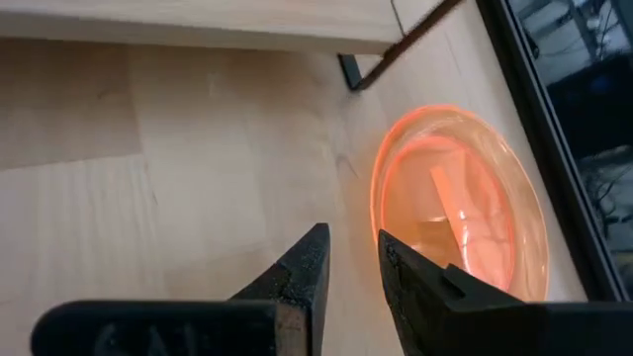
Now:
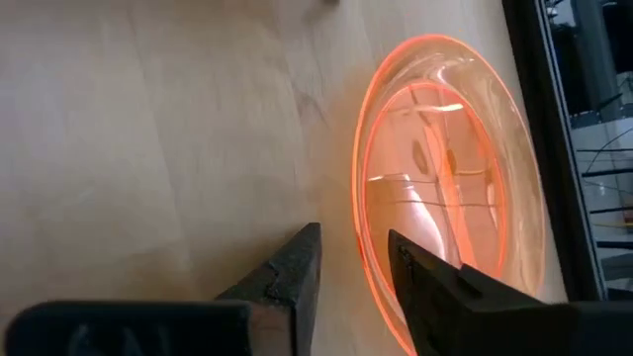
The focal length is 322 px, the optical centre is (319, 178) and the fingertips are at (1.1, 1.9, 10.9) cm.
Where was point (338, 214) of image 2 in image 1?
[364, 233]
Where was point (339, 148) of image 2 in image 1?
[364, 189]
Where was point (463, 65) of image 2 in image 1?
[459, 121]
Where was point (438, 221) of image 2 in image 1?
[450, 240]
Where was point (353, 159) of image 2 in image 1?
[371, 193]
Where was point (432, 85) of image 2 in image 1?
[434, 139]
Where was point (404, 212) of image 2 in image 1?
[418, 234]
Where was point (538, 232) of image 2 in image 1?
[541, 247]
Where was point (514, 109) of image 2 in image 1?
[507, 149]
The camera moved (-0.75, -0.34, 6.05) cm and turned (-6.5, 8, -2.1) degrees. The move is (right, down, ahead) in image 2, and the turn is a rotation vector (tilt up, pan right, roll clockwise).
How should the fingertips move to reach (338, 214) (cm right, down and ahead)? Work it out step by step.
Same point in image 1: (364, 233)
Lens distortion: small
Without the rotation = (364, 233) rotated by (6.5, -8, 2.1) degrees = (317, 196)
Disparity in x = 317 - 338 = -21 px
Pixels from centre = 317 - 319 = -2 px
Depth = (focal length · move right - pixels from centre · move ahead) / disparity = (322 · (-0.75) - (-2) · 6.05) / (-21) = (-241.5 - (-12.1)) / (-21) = -229.4 / (-21) = 10.9 cm
Right of the camera = (x - centre x) · depth / focal length = (338 - 319) · 10.9 / 322 = 0.6 cm
Down from the camera = (y - centre y) · depth / focal length = (214 - 178) · 10.9 / 322 = 1.2 cm
From the fingertips = (right, down, depth) - fingertips = (0.6, 1.2, 10.9) - (1.1, 1.9, 10.9) = (-0.5, -0.7, 0.0) cm
Would the fingertips close on that exact spot? yes
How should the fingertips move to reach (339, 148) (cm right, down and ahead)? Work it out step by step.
Same point in image 1: (364, 189)
Lens distortion: small
Without the rotation = (364, 189) rotated by (6.5, -8, 2.1) degrees = (319, 153)
Disparity in x = 319 - 339 = -20 px
Pixels from centre = 319 - 319 = 0 px
Depth = (focal length · move right - pixels from centre · move ahead) / disparity = (322 · (-0.75) - 0 · 6.05) / (-20) = (-241.5 - 0) / (-20) = -241.5 / (-20) = 12.1 cm
Right of the camera = (x - centre x) · depth / focal length = (339 - 319) · 12.1 / 322 = 0.8 cm
Down from the camera = (y - centre y) · depth / focal length = (148 - 178) · 12.1 / 322 = -1.1 cm
From the fingertips = (right, down, depth) - fingertips = (0.8, -1.1, 12.1) - (1.1, 1.9, 10.9) = (-0.3, -3.0, 1.2) cm
Would the fingertips close on that exact spot? no
